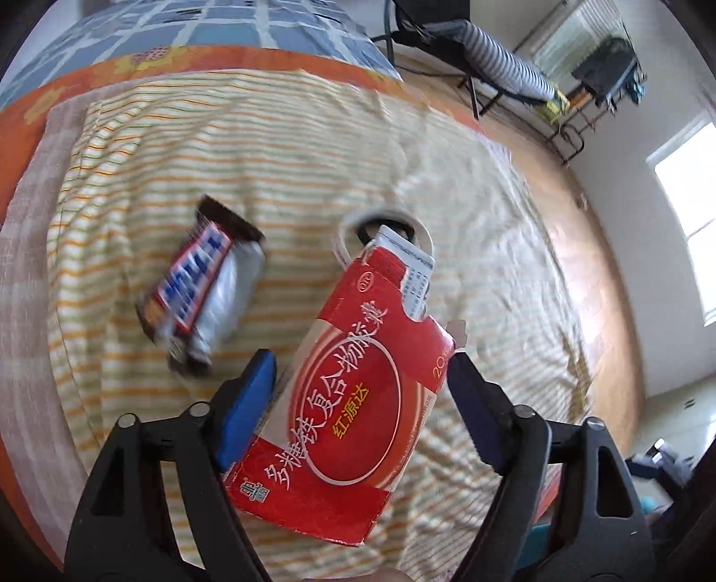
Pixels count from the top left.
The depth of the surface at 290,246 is 153 mm.
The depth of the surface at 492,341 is 203 mm.
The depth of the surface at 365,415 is 109 mm.
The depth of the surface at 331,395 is 106 mm.
